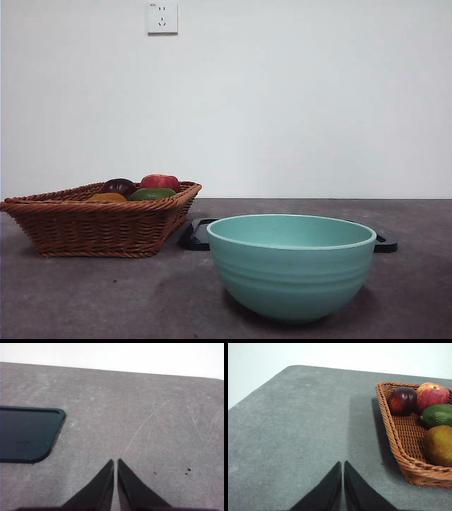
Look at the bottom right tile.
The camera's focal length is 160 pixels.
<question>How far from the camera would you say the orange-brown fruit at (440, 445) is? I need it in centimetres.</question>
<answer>24.1 cm</answer>
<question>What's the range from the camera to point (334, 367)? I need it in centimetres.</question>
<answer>69.4 cm</answer>
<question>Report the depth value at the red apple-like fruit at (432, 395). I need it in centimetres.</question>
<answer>34.3 cm</answer>
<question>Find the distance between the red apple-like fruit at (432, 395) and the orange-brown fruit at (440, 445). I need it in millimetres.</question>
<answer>148 mm</answer>
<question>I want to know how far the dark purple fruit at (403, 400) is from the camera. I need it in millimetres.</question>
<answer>348 mm</answer>
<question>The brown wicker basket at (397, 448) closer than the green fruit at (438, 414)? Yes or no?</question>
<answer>yes</answer>
